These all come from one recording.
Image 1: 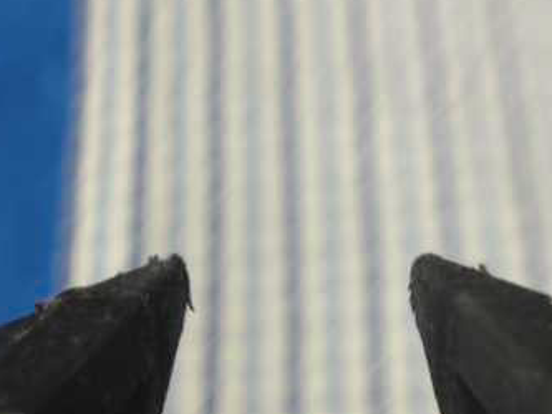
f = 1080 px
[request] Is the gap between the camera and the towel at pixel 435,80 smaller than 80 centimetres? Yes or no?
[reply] Yes.
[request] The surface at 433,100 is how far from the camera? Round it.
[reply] 42 centimetres.
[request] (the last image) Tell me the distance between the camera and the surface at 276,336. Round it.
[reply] 38 centimetres.
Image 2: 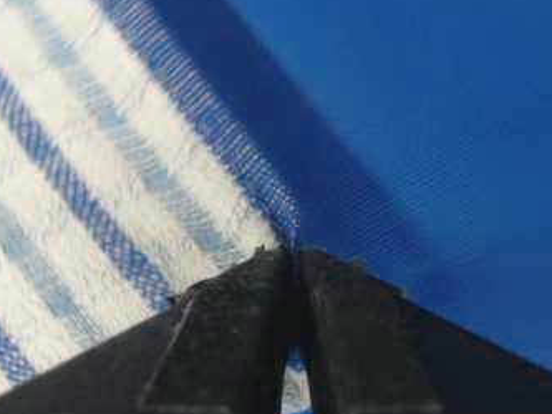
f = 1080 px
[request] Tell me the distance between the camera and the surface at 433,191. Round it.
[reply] 17 centimetres.
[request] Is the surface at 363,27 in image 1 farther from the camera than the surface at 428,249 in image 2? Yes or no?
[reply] Yes.
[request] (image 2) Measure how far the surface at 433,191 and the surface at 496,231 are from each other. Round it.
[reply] 1 centimetre.
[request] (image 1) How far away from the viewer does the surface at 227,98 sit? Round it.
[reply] 42 centimetres.
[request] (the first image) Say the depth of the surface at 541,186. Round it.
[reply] 40 centimetres.
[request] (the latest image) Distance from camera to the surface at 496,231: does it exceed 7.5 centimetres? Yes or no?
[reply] Yes.
